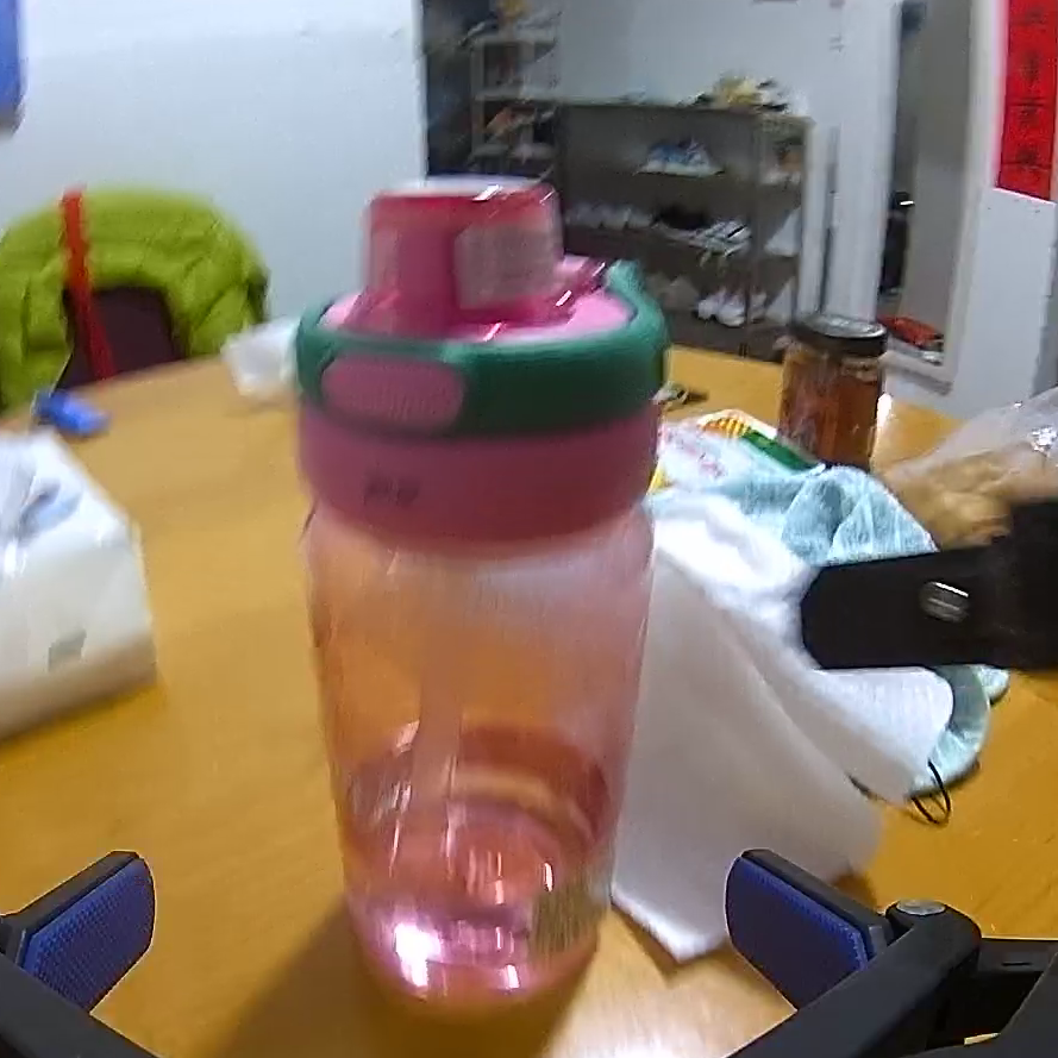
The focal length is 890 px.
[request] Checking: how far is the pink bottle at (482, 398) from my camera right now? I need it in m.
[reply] Estimated at 0.136 m.
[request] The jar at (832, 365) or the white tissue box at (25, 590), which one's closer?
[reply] The white tissue box, by the look of it.
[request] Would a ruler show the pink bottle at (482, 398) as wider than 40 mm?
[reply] Yes.
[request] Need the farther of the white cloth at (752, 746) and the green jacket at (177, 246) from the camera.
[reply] The green jacket.
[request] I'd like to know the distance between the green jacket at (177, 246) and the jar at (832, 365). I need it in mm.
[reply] Estimated: 1197 mm.
